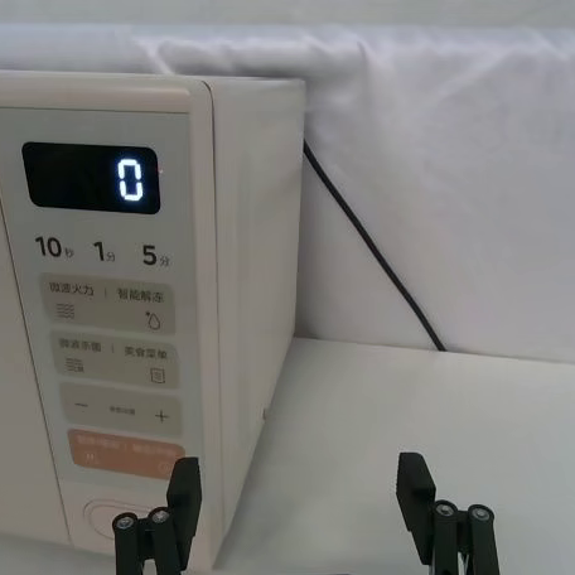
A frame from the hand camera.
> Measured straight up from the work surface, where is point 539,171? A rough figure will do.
19cm
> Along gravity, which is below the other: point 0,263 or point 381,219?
point 381,219
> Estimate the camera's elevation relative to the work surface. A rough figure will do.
26cm
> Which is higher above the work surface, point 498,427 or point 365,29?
point 365,29
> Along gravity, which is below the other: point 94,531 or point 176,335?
point 94,531
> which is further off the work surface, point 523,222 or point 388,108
point 388,108
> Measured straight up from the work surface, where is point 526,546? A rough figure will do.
0cm
